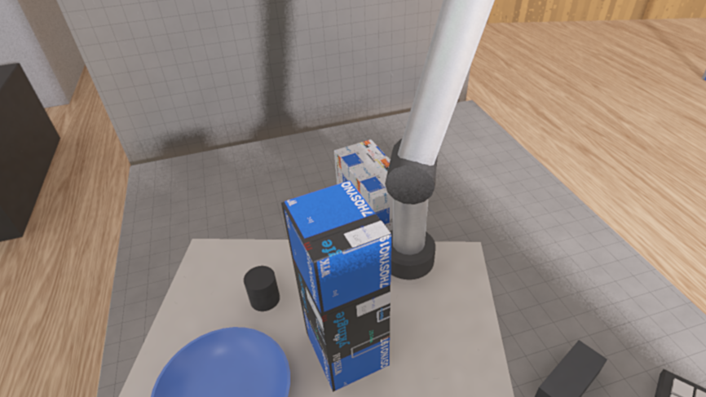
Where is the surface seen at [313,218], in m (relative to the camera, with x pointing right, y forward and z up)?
(-0.033, 0.374, -0.016)

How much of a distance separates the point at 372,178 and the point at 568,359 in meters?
0.316

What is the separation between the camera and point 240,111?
844 mm

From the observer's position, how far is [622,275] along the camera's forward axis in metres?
0.565

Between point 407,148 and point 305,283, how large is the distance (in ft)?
0.567

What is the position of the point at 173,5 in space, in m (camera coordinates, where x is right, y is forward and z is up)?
(-0.281, 0.703, 0.302)

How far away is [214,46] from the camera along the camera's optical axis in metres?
0.759

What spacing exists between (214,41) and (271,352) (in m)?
0.528

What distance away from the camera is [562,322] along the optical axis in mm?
517

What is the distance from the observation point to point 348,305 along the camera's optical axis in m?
0.388

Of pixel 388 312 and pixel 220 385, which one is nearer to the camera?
pixel 388 312

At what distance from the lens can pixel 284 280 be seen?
58.3 cm

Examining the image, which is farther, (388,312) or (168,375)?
(168,375)

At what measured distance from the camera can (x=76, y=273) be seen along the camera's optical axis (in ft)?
4.753

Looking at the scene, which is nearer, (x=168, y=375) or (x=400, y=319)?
(x=168, y=375)

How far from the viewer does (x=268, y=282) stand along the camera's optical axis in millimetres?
528

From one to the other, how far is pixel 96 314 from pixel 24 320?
0.677ft
